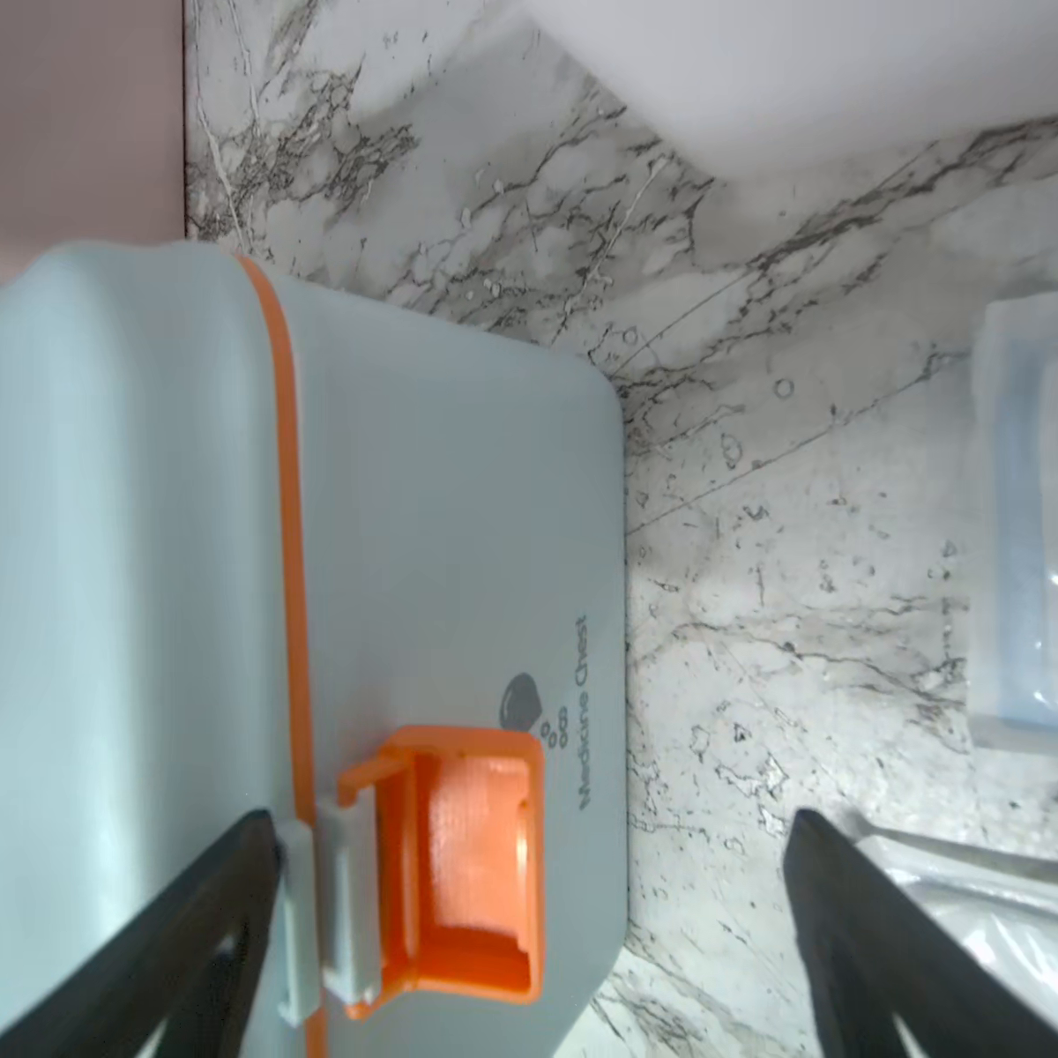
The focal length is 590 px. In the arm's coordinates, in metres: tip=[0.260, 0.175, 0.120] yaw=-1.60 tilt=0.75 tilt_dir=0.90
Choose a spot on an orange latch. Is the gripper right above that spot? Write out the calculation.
Orange latch: pixel (456, 780)
Going straight down, the gripper lands at: (754, 677)
Offset right in the picture ≈ -0.019 m
Offset up in the picture ≈ 0.005 m, after correcting for the viewing angle (in raw pixels, the point is below the landing spot)
Picture right, in the arm's axes = (cos(yaw), sin(yaw)) = (cos(-1.60), sin(-1.60)) = (-0.029, -1.000)
Picture up, in the arm's axes = (-sin(yaw), cos(yaw)) = (1.000, -0.029)
Move = offset right × picture right + offset up × picture up = -0.019 × (-0.029, -1.000) + 0.005 × (1.000, -0.029) = (0.006, 0.019) m
Goal = tip + move = (0.260, 0.175) + (0.006, 0.019) = (0.266, 0.194) m
Length of the move = √(0.006² + 0.019²) = 0.01992 m
Lined up (within 0.02 m)? 0.01992 < 0.02, so yes
